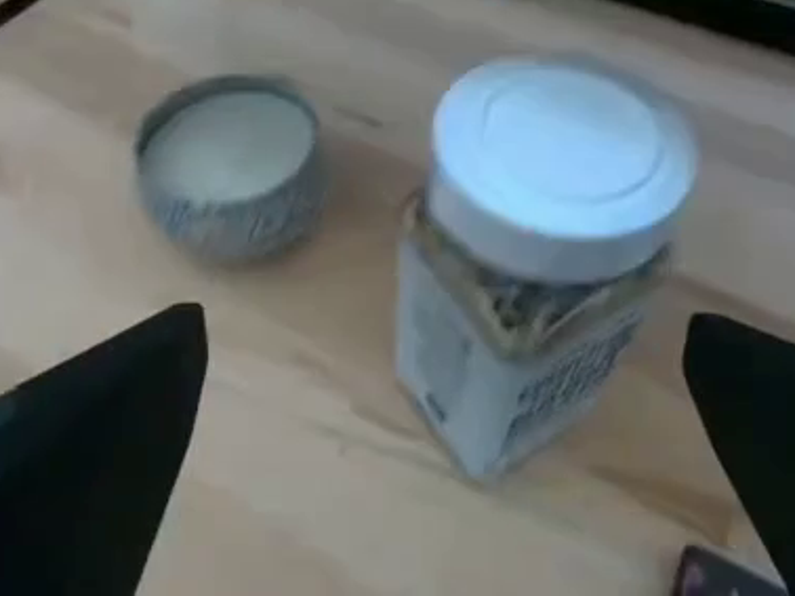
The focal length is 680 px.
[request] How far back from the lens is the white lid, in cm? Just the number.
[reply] 10.9
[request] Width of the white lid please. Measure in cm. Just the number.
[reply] 4.1
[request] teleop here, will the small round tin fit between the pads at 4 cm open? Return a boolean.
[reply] false
